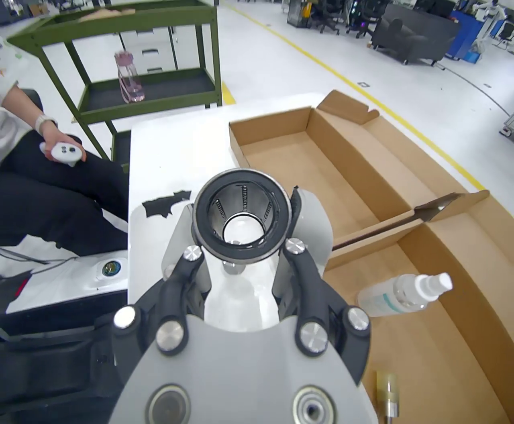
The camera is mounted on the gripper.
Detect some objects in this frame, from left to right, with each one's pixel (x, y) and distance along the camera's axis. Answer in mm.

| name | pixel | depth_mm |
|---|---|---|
| green metal cart | [100, 101] | 921 |
| pink water bottle | [132, 90] | 937 |
| black tape piece | [162, 206] | 266 |
| black office chair | [325, 13] | 3234 |
| clear spray bottle | [404, 293] | 187 |
| gray sofa | [412, 34] | 2280 |

